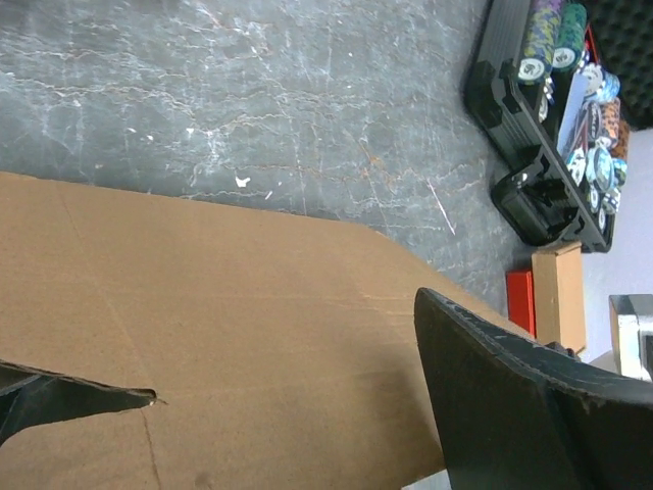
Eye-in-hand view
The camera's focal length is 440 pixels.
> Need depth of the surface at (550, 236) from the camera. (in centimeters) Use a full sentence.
The range from the camera to the surface at (550, 236) is 55.6 cm.
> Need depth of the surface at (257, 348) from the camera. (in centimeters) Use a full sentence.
The range from the camera to the surface at (257, 348) is 13.9 cm.
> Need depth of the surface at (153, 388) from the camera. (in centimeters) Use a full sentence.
The range from the camera to the surface at (153, 388) is 10.5 cm.
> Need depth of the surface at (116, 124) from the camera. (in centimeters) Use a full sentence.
The range from the camera to the surface at (116, 124) is 23.3 cm.
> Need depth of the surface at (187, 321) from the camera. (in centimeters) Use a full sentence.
The range from the camera to the surface at (187, 321) is 13.6 cm.
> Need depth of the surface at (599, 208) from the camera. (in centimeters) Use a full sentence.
The range from the camera to the surface at (599, 208) is 59.8 cm.
